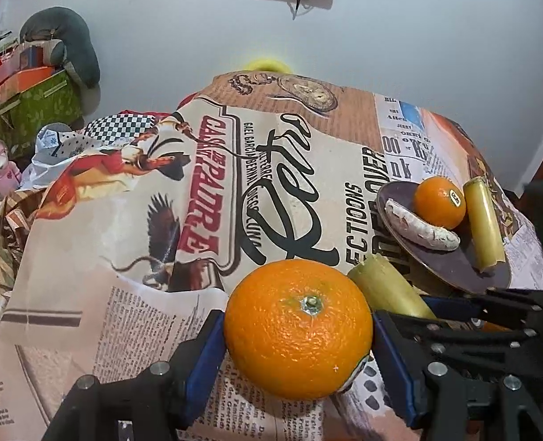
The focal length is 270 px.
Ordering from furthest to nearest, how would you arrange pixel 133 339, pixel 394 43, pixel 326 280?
pixel 394 43 → pixel 133 339 → pixel 326 280

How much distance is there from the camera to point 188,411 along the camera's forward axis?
6.0cm

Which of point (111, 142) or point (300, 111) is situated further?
point (111, 142)

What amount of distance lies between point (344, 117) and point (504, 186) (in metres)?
2.111

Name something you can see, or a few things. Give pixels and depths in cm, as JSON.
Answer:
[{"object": "orange", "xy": [298, 329], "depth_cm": 8.7}, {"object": "plate", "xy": [468, 269], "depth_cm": 24.0}]

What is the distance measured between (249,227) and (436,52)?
4.807 ft

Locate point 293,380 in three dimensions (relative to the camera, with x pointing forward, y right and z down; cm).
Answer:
(8.4, 0.7, 5.6)

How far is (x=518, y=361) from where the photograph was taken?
6.9cm

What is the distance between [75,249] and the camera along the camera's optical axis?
19.1 cm

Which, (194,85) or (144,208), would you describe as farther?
(194,85)

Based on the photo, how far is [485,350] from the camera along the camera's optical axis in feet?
0.290

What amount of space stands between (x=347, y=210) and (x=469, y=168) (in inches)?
13.43

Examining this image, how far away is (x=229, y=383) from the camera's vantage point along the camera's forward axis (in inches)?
5.17

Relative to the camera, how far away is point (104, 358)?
15.9cm

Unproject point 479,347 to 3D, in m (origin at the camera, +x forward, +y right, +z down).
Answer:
(0.093, 0.100, 0.060)

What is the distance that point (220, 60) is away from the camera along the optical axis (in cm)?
111.6

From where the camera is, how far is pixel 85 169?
22.8cm

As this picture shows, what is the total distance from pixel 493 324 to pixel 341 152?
31.1 centimetres
